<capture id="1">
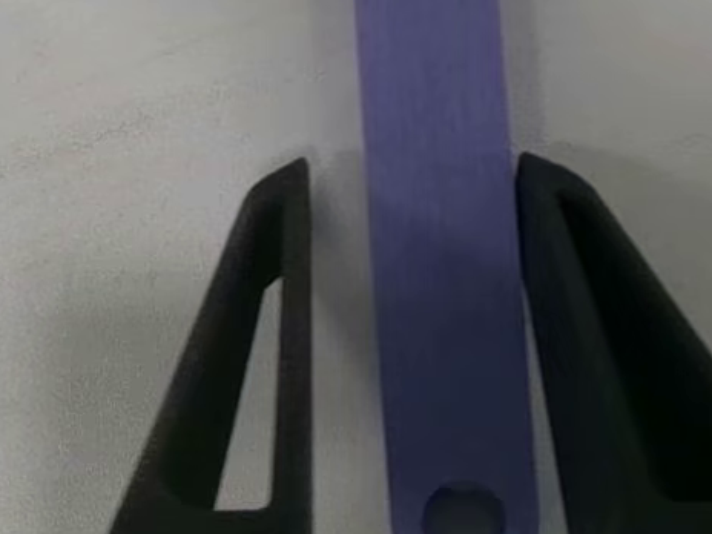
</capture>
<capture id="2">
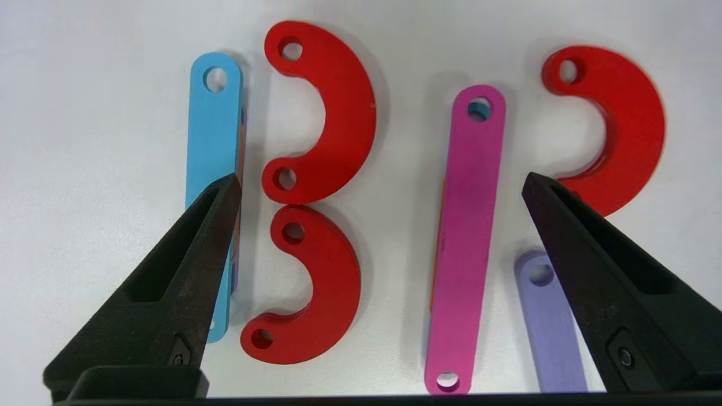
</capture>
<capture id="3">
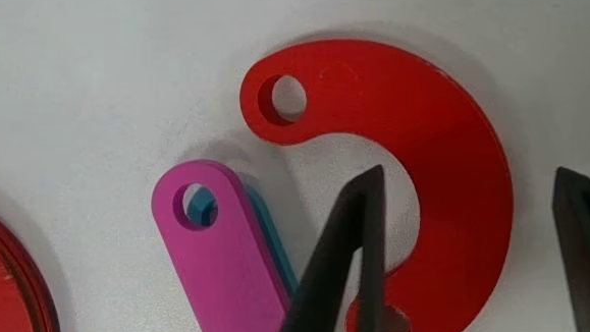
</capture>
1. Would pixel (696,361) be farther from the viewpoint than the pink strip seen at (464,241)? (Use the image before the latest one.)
no
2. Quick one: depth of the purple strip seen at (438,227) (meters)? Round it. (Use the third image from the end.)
0.12 m
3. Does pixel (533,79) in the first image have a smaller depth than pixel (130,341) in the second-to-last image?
no
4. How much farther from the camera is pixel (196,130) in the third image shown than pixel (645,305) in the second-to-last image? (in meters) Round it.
0.08 m
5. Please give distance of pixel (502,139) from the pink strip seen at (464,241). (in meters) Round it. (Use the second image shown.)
0.04 m
